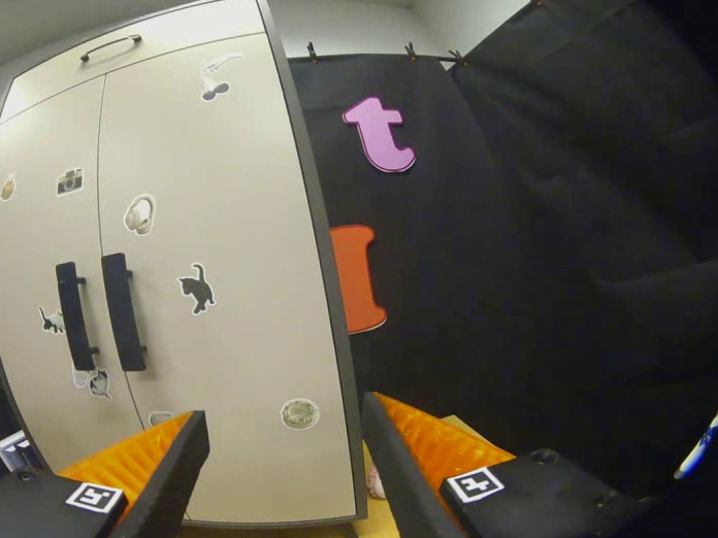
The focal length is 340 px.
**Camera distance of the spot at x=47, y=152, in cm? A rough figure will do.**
Approximately 27 cm

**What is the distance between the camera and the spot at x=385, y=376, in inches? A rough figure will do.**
Approximately 36 in

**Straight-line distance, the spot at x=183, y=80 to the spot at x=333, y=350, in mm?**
Approximately 424 mm

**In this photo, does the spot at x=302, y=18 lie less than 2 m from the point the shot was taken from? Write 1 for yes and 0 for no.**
1

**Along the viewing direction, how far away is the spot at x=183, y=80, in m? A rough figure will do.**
Approximately 0.31 m

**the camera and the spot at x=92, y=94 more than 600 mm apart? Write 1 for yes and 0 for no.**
0

